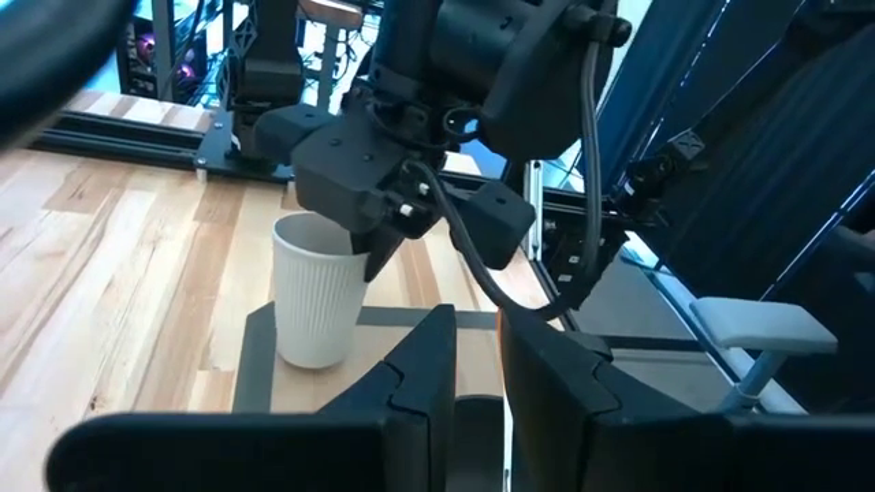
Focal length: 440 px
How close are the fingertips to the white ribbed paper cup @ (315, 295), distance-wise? 23.5cm from the fingertips.
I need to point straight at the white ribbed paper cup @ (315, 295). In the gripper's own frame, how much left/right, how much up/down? The gripper should go 10.2cm to the left and 8.5cm down.
